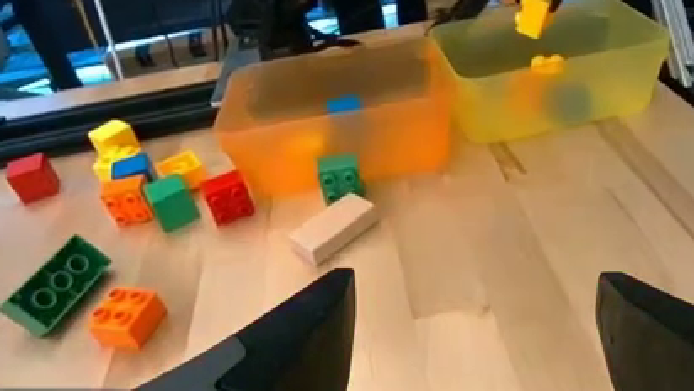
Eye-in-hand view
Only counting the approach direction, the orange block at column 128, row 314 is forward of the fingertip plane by 7.6 in.
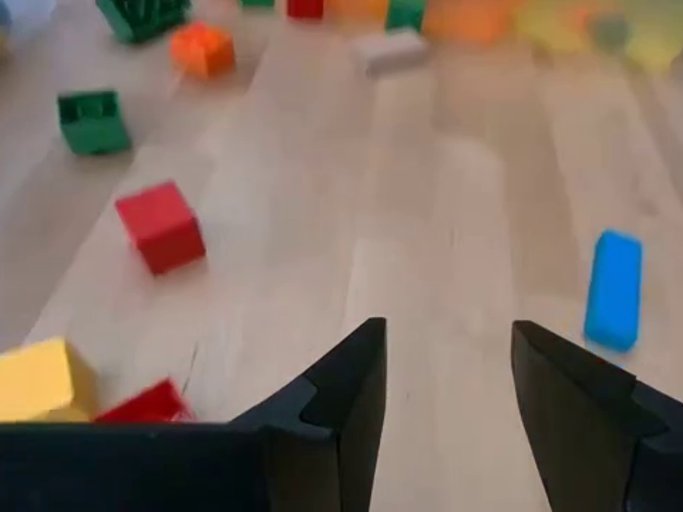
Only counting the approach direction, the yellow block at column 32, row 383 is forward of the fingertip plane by 1.8 in.
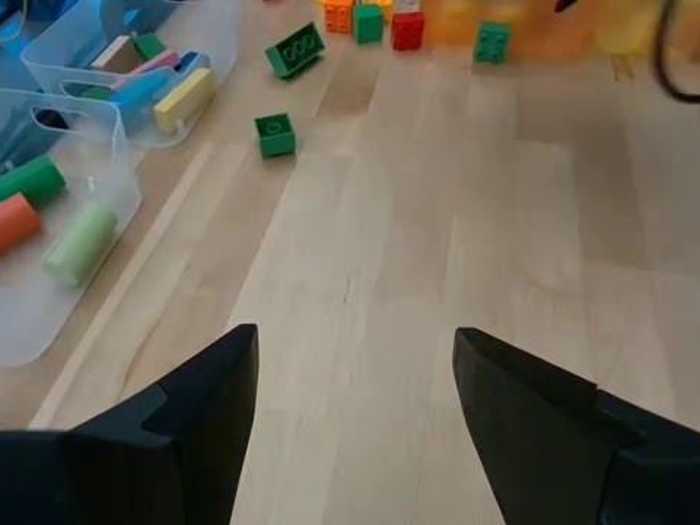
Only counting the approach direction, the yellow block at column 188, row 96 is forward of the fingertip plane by 15.2 in.
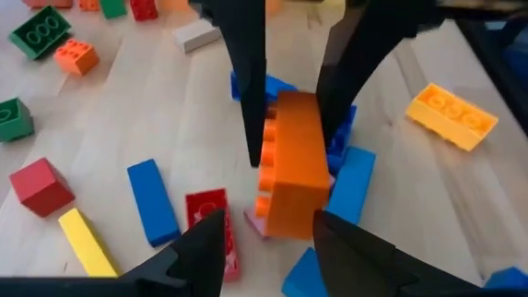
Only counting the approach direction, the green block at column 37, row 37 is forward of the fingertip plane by 11.2 in.
